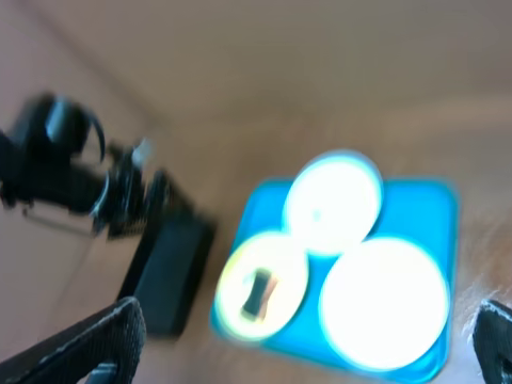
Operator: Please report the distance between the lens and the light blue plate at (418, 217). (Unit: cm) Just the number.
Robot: 54.7
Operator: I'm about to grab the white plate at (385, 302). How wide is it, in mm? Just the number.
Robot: 193
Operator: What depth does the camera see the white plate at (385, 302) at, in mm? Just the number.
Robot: 511
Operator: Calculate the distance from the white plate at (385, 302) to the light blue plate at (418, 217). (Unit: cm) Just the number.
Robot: 14.2
